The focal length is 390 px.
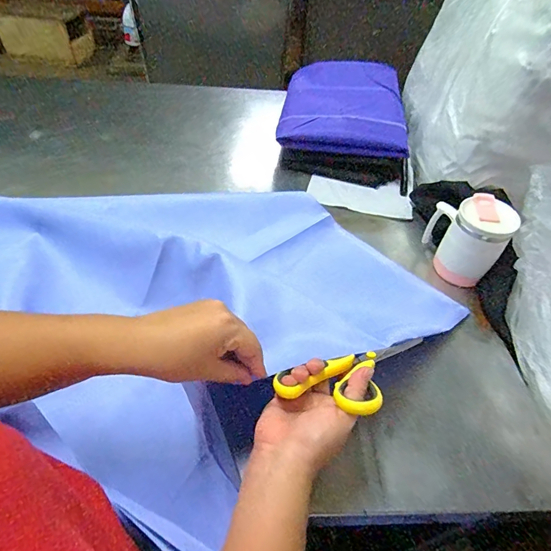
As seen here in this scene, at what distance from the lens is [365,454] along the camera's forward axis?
0.47 meters

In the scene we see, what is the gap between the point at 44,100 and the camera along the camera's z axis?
1.14 meters

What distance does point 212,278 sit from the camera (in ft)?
1.60

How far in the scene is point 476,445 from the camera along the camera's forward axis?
1.597 feet

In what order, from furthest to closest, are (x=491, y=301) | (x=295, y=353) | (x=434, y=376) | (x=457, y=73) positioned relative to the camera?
(x=457, y=73), (x=491, y=301), (x=434, y=376), (x=295, y=353)

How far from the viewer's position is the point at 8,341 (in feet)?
0.97

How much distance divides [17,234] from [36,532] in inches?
21.25

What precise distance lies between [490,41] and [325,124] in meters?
0.31

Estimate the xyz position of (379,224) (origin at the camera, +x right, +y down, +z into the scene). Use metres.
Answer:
(0.206, -0.100, 0.763)

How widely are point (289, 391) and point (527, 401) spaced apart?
1.335 feet

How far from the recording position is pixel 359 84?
0.90m

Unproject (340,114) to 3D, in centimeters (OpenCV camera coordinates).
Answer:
(13.9, -34.5, 82.6)

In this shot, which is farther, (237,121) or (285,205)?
(237,121)

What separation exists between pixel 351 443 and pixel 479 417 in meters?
0.18

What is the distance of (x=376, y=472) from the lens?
45.8 cm

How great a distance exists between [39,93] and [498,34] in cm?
119.6

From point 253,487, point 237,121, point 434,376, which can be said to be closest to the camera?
point 253,487

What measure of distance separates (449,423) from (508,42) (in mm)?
574

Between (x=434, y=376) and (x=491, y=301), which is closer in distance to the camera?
(x=434, y=376)

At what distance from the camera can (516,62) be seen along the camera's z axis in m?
0.59

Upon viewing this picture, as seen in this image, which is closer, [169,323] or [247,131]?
[169,323]

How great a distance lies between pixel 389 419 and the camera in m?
0.50

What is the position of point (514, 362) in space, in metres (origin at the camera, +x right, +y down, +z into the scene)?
(0.359, 0.130, 0.583)
